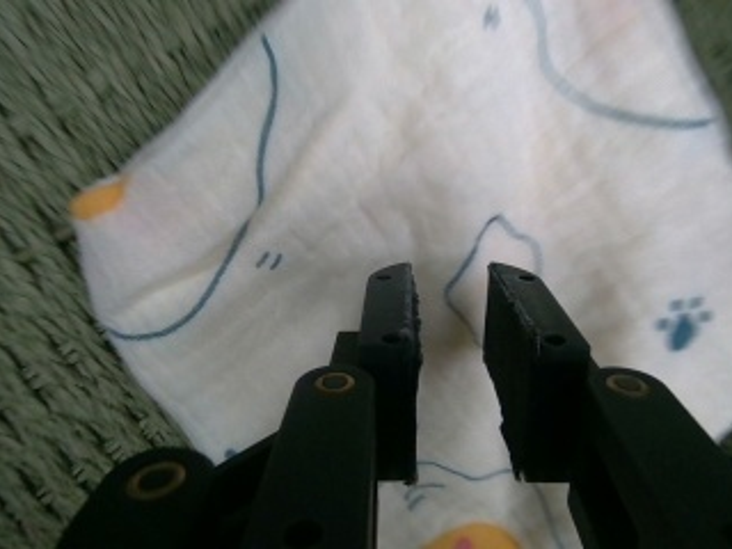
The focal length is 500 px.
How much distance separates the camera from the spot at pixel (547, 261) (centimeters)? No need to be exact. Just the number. 12
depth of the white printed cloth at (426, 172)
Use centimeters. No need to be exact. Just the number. 11
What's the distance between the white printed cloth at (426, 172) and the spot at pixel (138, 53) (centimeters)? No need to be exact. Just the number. 8
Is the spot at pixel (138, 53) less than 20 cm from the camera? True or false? True.
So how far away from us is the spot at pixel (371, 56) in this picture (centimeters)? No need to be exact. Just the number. 11
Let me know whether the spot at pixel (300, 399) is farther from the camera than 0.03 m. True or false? True.
